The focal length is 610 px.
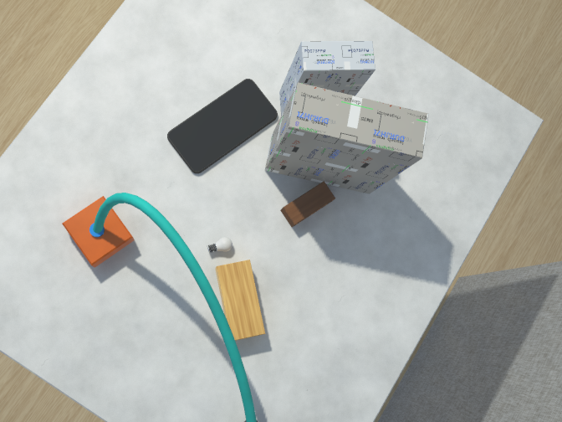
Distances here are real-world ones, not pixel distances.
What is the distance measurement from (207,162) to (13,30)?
1.29m

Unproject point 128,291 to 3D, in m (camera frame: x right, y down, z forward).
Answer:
(-0.211, 0.112, 0.831)

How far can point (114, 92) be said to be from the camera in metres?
0.88

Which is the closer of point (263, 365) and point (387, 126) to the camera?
point (387, 126)

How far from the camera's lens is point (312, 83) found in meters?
0.79

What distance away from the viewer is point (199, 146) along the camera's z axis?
875mm

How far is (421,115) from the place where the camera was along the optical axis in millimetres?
724

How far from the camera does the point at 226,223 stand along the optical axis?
870 mm

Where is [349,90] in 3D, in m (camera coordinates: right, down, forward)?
(0.092, -0.163, 0.827)

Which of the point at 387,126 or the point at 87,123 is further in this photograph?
the point at 87,123

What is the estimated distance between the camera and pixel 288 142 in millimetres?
749

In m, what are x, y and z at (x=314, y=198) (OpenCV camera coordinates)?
(0.047, -0.017, 0.871)

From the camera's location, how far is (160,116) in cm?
88.2

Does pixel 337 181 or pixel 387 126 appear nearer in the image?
pixel 387 126

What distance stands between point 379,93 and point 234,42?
0.24 meters

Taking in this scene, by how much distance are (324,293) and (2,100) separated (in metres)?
1.36

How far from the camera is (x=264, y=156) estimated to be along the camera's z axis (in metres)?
0.90

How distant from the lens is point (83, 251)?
0.80m

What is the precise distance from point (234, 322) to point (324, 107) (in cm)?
31.2

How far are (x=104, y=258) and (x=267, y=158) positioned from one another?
0.898 ft
